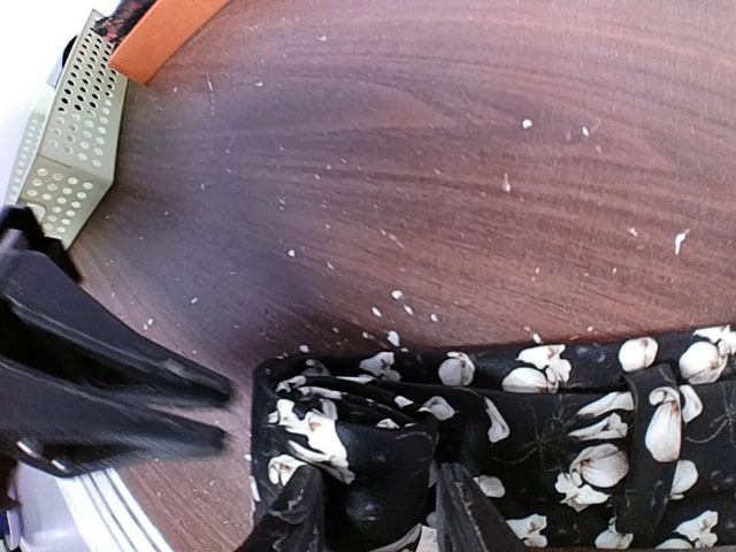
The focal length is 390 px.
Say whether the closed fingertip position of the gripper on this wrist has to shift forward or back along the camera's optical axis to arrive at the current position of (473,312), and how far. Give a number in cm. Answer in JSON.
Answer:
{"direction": "forward", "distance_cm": 3.2}

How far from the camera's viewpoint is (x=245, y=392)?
0.17 metres

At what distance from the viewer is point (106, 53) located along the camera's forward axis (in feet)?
1.08

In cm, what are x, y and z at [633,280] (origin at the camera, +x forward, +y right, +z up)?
(10.0, 7.9, -0.2)

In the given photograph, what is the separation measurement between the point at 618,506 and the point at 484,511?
5.3 centimetres

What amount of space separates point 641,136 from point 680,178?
0.065ft

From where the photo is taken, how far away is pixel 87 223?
1.040 feet

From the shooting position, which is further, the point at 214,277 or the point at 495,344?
the point at 214,277

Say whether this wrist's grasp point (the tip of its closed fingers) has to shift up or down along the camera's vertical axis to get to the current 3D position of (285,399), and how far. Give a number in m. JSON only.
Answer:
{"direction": "up", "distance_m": 0.021}

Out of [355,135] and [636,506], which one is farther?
[355,135]

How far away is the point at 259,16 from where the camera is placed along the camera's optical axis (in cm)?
23.3

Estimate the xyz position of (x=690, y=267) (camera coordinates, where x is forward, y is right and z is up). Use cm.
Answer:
(9.1, 9.6, 0.2)

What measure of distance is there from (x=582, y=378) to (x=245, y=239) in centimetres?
15.7

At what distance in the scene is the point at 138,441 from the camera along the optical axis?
8.6 cm

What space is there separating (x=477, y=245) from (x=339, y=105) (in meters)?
0.10

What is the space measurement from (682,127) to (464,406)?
11.9 cm

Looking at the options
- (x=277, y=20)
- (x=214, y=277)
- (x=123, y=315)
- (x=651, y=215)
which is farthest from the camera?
(x=123, y=315)

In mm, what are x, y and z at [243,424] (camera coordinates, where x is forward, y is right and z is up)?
(164, -60, -69)

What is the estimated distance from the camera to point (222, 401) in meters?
0.10

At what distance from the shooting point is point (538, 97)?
0.12 metres

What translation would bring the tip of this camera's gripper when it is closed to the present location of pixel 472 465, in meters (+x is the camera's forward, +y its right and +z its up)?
(0.011, 0.027, -0.002)

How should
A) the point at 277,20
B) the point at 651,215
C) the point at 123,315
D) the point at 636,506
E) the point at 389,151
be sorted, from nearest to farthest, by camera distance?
the point at 636,506 < the point at 651,215 < the point at 389,151 < the point at 277,20 < the point at 123,315

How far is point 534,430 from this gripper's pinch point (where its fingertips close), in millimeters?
45

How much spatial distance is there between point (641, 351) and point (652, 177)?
2.20 inches

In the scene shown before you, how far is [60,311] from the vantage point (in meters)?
0.08

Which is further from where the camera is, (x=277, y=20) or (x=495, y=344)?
(x=277, y=20)

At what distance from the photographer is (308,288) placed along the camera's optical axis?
0.522ft
